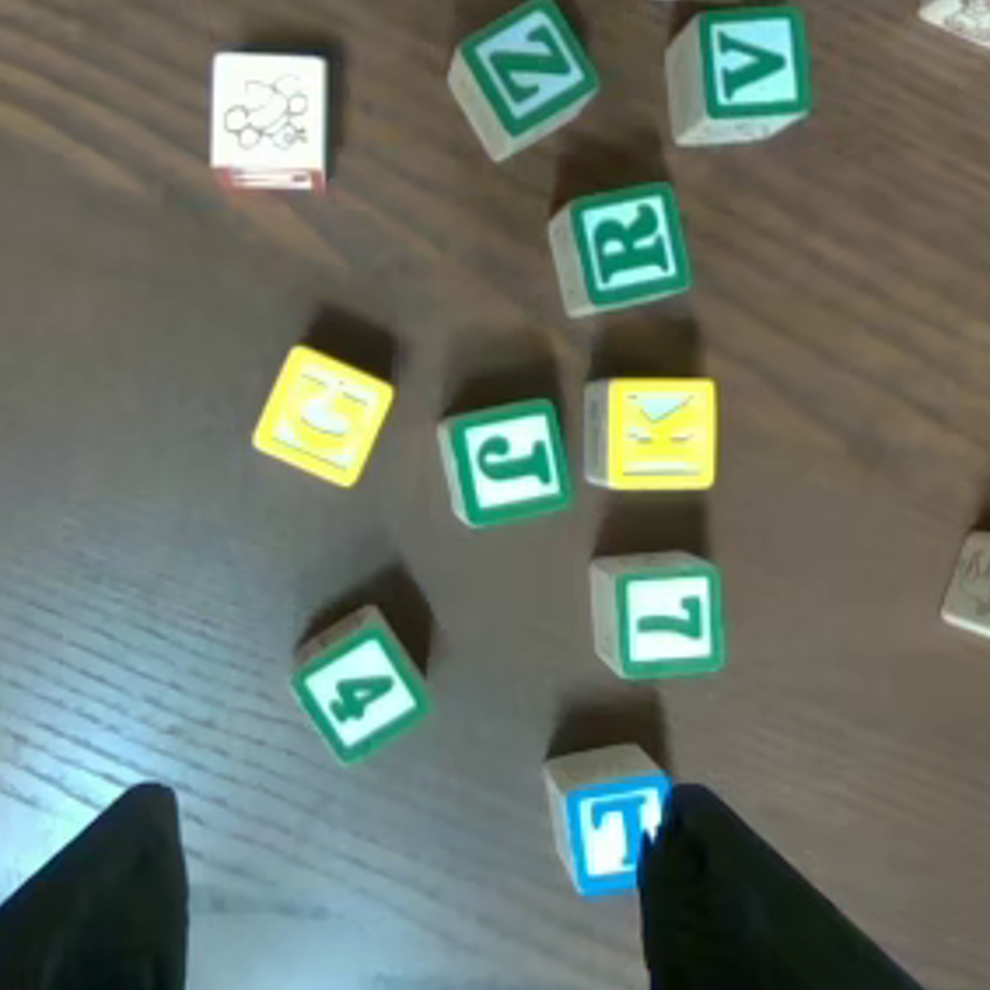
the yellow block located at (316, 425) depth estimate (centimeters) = 30.6
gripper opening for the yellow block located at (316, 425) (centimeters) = 3.0
